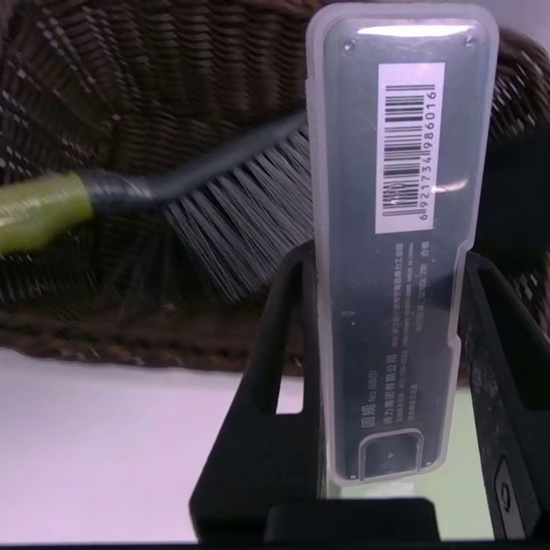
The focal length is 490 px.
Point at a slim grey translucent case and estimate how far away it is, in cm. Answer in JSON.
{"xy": [401, 230], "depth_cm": 12.5}
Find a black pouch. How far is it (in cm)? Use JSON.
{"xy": [548, 190], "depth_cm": 23.1}
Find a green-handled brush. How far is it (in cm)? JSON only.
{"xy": [0, 221], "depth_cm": 20.6}
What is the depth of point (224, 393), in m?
0.319
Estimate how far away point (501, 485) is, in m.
0.092
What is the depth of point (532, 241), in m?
0.237
